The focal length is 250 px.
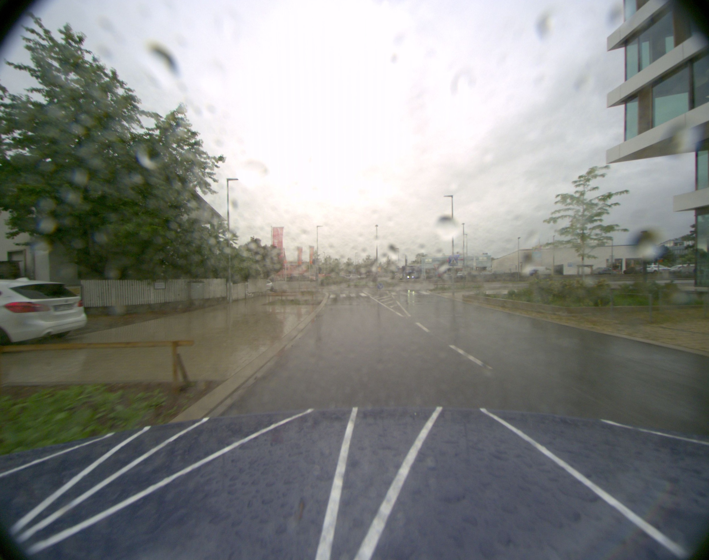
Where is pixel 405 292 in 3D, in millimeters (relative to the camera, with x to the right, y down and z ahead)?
(5337, 1016, 26834)

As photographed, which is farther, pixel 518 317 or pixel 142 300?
pixel 142 300

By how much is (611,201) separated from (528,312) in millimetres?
6999

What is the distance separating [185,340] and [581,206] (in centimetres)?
1722

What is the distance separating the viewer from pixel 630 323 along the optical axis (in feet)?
24.7

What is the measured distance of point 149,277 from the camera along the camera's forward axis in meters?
12.0

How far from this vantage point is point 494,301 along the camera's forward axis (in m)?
12.5

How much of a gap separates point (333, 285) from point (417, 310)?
46881mm

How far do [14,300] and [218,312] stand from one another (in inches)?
412

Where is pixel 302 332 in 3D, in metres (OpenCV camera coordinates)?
(-1.73, 1.61, 8.07)

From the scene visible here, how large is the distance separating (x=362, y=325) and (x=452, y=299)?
33.8 feet

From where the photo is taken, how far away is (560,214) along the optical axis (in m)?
12.6

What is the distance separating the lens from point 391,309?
12.9m

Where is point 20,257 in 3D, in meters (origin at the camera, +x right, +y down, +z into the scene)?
(-17.27, -1.28, 12.80)

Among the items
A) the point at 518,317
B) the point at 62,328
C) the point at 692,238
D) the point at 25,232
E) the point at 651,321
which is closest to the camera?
the point at 62,328

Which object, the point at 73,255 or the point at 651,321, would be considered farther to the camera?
the point at 73,255

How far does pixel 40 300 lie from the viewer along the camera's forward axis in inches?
249

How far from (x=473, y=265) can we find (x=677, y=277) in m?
35.3

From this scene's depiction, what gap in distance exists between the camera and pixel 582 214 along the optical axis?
1124cm

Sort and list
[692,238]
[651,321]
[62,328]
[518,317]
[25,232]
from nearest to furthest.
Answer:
[62,328]
[651,321]
[518,317]
[25,232]
[692,238]

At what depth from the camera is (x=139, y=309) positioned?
11.8m

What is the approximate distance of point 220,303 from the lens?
1549cm
